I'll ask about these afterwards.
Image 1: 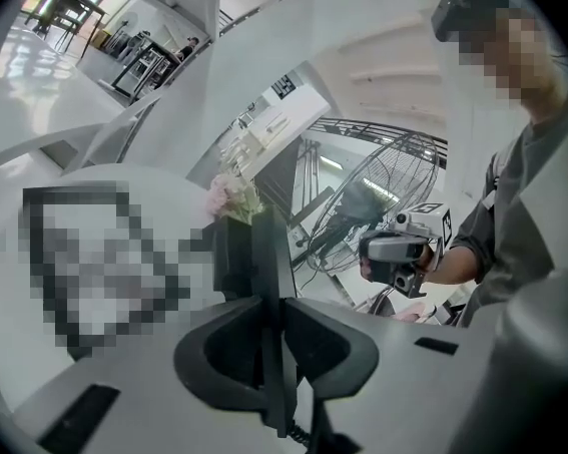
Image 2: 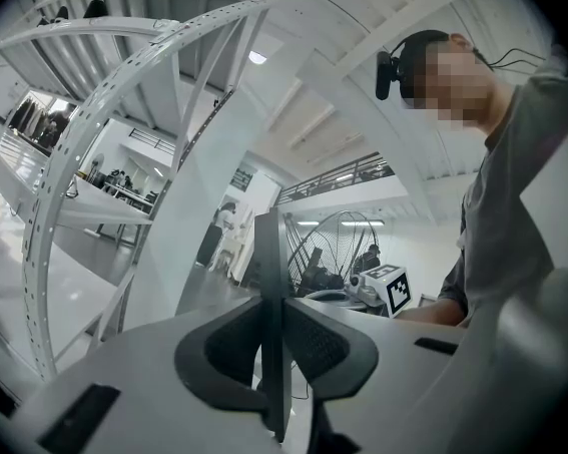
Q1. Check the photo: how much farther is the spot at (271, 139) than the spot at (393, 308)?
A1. approx. 4.797 metres

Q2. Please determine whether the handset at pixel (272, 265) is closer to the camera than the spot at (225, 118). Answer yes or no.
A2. yes

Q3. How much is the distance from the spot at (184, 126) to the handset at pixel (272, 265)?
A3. approx. 0.636 metres

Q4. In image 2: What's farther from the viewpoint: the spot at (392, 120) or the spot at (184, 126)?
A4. the spot at (392, 120)

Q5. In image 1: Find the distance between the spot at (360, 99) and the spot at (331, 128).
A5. approx. 1.510 metres

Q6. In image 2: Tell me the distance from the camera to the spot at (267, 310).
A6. approx. 0.108 metres

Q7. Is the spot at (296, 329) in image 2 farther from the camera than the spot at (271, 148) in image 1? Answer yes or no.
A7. no

